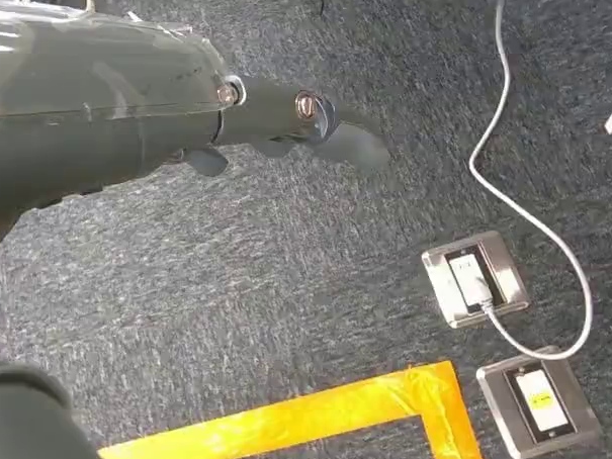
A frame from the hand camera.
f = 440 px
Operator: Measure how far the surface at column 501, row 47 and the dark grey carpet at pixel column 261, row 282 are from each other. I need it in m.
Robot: 0.481 metres.
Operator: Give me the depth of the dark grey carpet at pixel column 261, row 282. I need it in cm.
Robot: 63.7 centimetres.
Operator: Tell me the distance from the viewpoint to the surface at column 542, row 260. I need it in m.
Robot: 0.592 metres.
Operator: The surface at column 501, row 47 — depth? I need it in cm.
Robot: 63.5 centimetres.
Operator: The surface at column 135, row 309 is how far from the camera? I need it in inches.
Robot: 25.8 inches.
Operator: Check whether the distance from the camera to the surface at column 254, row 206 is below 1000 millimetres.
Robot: Yes.
